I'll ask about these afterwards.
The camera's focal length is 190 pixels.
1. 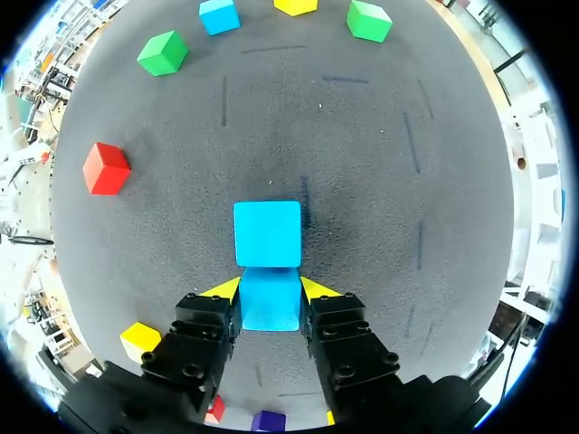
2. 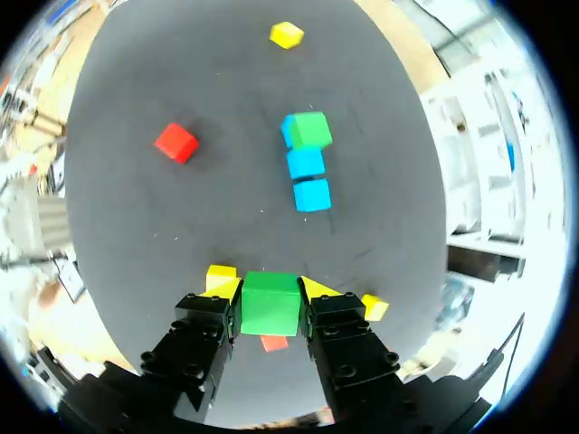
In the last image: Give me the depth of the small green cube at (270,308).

roughly 9.1cm

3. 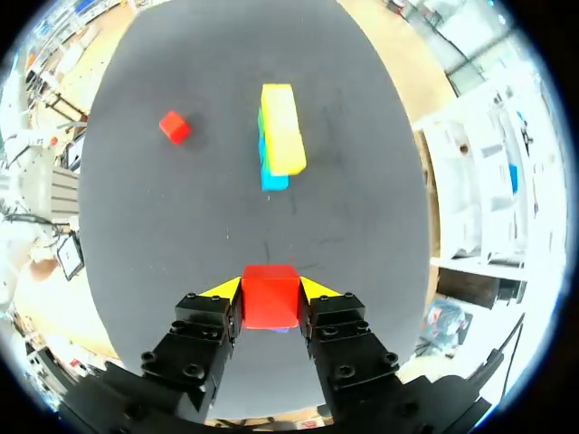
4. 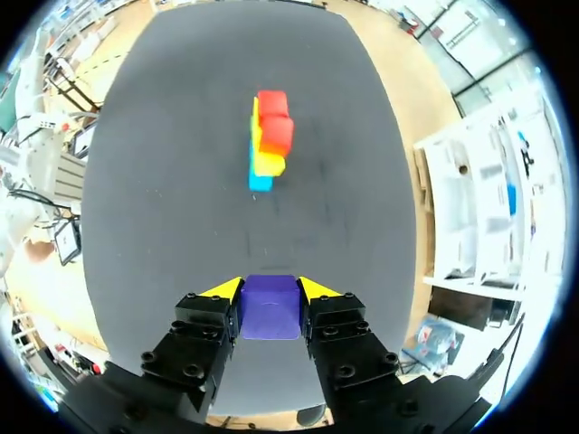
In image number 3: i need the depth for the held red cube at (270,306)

roughly 9.8cm

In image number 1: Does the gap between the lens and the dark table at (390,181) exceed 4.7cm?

yep

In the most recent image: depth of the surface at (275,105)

roughly 17.2cm

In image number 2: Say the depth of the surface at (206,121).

roughly 19.8cm

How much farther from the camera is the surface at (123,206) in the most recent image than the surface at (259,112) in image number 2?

3.3cm

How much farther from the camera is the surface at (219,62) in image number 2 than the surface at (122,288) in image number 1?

7.0cm

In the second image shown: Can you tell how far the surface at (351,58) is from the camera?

roughly 23.3cm

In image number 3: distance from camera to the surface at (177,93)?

roughly 24.0cm

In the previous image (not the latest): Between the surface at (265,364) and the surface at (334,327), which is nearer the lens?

the surface at (334,327)

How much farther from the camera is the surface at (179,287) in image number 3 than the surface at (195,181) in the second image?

3.4cm

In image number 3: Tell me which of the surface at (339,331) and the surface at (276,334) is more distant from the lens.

the surface at (276,334)

